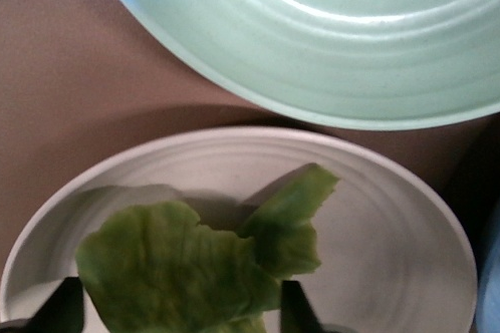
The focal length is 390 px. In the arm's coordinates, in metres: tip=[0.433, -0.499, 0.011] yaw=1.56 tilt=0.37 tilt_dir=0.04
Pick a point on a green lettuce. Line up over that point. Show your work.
Green lettuce: pixel (185, 293)
Spot straight below the gripper: (182, 303)
Error right in the picture ~ 0.003 m
Error up in the picture ~ 0.026 m
Picture right, in the arm's axes = (cos(yaw), sin(yaw)) = (cos(1.56), sin(1.56)) = (0.011, 1.000)
Picture up, in the arm's axes = (-sin(yaw), cos(yaw)) = (-1.000, 0.011)
Move = error right * picture right + error up * picture up = 0.003 * (0.011, 1.000) + 0.026 * (-1.000, 0.011) = (-0.026, 0.003) m
New position = tip + move = (0.433, -0.499) + (-0.026, 0.003) = (0.407, -0.496) m
Length of the move = sqrt((-0.026)**2 + 0.003**2) = 0.026 m
Lined up already (within 0.02 m)? 0.026 >= 0.02, so no
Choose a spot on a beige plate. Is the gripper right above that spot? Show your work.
Beige plate: pixel (385, 213)
Spot straight below the gripper: (182, 303)
Error right in the picture ~ 0.084 m
Error up in the picture ~ 0.038 m
Picture right, in the arm's axes = (cos(yaw), sin(yaw)) = (cos(1.56), sin(1.56)) = (0.011, 1.000)
Picture up, in the arm's axes = (-sin(yaw), cos(yaw)) = (-1.000, 0.011)
Move = error right * picture right + error up * picture up = 0.084 * (0.011, 1.000) + 0.038 * (-1.000, 0.011) = (-0.037, 0.084) m
New position = tip + move = (0.433, -0.499) + (-0.037, 0.084) = (0.396, -0.415) m
Length of the move = sqrt((-0.037)**2 + 0.084**2) = 0.092 m
Lined up (within 0.02 m)? 0.092 >= 0.02, so no
